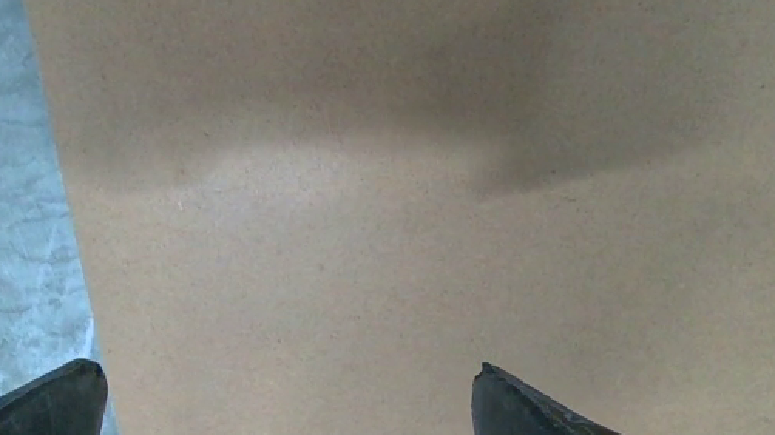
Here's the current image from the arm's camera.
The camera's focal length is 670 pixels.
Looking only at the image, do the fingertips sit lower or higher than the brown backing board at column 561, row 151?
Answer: lower
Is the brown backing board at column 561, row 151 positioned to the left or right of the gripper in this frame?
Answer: right
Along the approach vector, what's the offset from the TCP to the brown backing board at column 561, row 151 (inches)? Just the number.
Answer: 2.4
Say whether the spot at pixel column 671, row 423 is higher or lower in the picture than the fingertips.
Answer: lower
